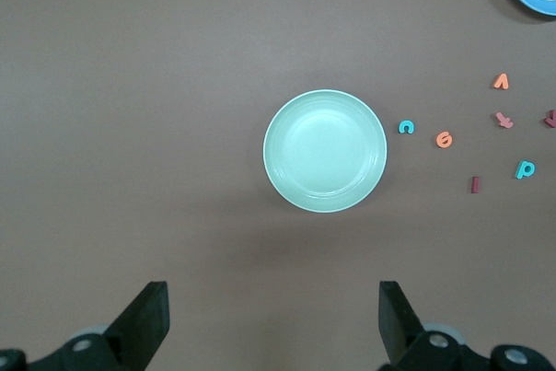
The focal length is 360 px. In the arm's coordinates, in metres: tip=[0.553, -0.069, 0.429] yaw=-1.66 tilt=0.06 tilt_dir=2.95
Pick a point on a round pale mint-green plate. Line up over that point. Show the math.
Round pale mint-green plate: at (326, 140)
Where the gripper would land: (293, 152)
Gap right in the image ≈ 0.055 m
Gap up in the image ≈ 0.020 m
Image right, in the arm's axes = (cos(yaw), sin(yaw)) = (cos(-1.66), sin(-1.66)) = (-0.089, -0.996)
Image up, in the arm's axes = (-sin(yaw), cos(yaw)) = (0.996, -0.089)
Move = gap right × image right + gap up × image up = 0.055 × (-0.089, -0.996) + 0.020 × (0.996, -0.089) = (0.015, -0.057) m
Target = tip + move = (0.553, -0.069) + (0.015, -0.057) = (0.568, -0.126) m
Distance to move = √(0.015² + (-0.057)²) = 0.059 m
Lined up already (within 0.02 m)? 0.059 ≥ 0.02, so no
